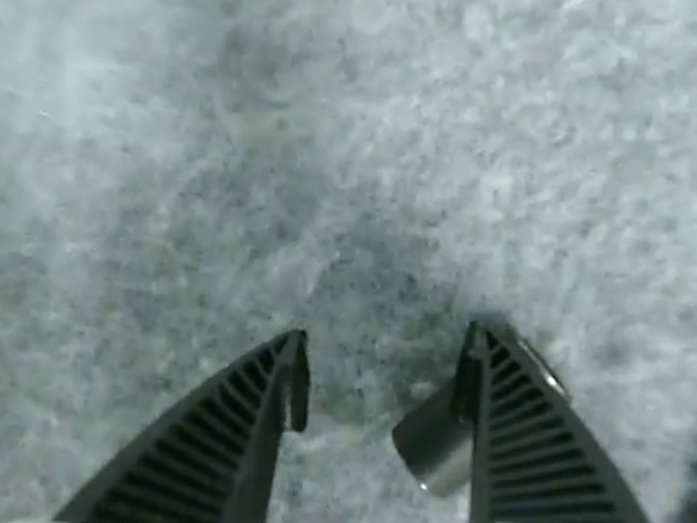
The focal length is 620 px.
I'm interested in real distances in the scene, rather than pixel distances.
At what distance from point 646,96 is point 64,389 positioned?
0.161 meters

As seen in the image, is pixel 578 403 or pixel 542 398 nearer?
pixel 542 398

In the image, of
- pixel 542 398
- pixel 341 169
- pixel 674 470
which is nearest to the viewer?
pixel 542 398

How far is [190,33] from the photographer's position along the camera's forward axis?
16.7cm

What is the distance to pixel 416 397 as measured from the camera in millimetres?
144

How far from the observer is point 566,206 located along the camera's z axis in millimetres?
137

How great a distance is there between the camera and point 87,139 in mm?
174

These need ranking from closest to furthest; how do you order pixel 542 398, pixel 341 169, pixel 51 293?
pixel 542 398 → pixel 341 169 → pixel 51 293

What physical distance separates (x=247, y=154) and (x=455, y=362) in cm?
7.3

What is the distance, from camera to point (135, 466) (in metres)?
0.086

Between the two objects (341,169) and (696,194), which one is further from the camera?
(341,169)

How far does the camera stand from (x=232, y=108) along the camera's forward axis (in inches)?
6.38

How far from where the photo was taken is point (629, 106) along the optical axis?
0.134 m

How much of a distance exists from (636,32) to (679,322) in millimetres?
63

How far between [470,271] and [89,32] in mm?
127

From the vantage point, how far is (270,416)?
0.107 meters

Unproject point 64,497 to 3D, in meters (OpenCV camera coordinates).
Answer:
(-0.075, 0.062, 0.169)

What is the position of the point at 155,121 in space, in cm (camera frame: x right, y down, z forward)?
(-5.2, -3.8, 16.8)

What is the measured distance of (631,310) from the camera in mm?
132

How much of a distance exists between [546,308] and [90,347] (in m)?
0.117

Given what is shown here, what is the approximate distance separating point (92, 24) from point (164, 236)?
6.7cm

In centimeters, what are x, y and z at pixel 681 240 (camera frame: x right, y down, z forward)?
(6.9, -0.4, 13.0)

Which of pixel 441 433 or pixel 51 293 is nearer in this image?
pixel 441 433
